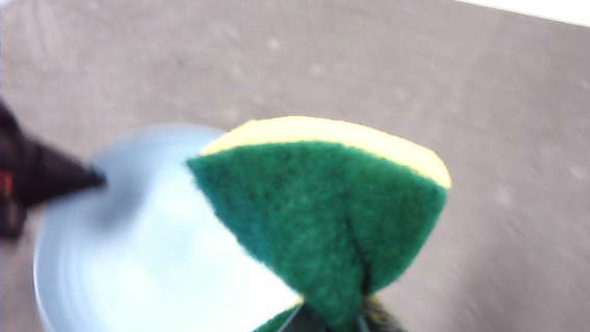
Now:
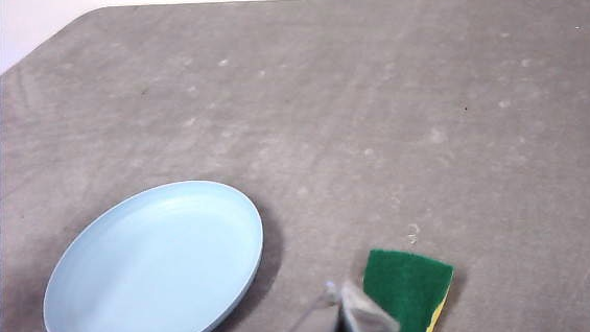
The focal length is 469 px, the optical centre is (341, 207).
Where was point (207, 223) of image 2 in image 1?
hidden
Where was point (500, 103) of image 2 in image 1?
[574, 169]
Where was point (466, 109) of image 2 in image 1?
[537, 167]
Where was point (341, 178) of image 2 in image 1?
hidden
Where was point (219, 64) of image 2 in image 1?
[267, 43]
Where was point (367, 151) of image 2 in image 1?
hidden
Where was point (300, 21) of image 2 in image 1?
[360, 8]
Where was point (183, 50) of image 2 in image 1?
[226, 15]
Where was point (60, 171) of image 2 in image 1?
[81, 143]
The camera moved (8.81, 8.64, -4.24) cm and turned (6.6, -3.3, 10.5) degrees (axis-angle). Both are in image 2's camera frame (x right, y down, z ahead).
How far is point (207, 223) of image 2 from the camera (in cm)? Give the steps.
Match in image 1: hidden, so can't triangulate
Estimated depth ≈ 47.5 cm
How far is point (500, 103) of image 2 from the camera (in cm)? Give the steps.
Match in image 1: (574, 169)
Lens distortion: small
Corrected for the turn = (574, 169) rotated by (-6.6, 3.3, -10.5) degrees = (600, 177)
Shift in x = 600 − 500 = 100 px
Pixels from centre = 600 − 341 = 259 px
Depth = (focal length × move right − pixels from centre × move ahead) / shift = (469 × 8.81 − 259 × (-4.24)) / 100 = (4131.89 − (-1098.16)) / 100 = 5230.05 / 100 = 52.3 cm
